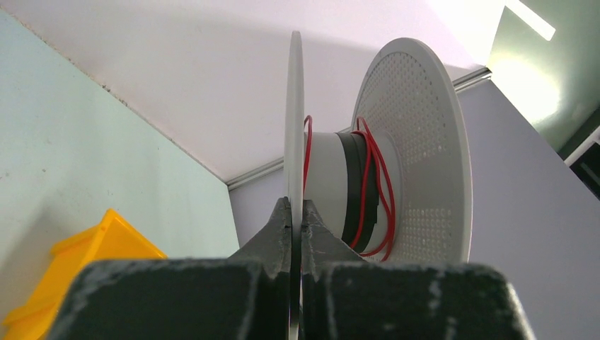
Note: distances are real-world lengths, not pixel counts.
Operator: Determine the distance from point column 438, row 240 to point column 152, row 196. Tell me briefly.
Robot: 60.3 centimetres
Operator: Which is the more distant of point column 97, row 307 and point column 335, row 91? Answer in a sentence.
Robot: I'd go with point column 335, row 91.
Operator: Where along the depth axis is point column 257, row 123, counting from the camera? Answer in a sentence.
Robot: The camera is 87.0 centimetres from point column 257, row 123.
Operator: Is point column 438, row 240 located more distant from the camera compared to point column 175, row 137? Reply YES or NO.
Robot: NO
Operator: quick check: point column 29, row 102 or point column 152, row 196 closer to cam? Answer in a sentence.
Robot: I'd say point column 29, row 102.
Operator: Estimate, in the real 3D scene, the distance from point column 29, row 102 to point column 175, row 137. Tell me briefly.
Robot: About 38.5 centimetres apart.
